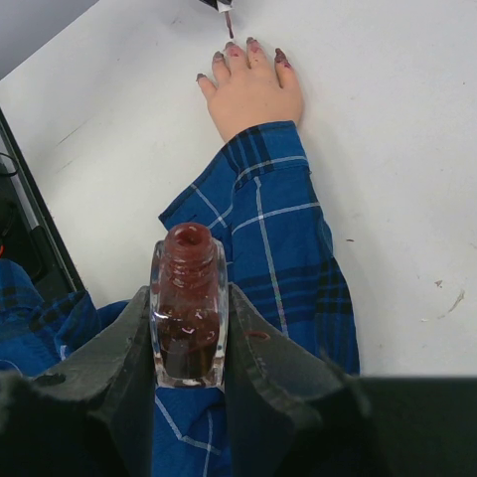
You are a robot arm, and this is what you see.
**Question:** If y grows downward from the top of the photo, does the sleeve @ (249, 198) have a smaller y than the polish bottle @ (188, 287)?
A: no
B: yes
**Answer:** B

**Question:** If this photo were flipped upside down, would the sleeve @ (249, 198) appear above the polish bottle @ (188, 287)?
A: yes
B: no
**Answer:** B

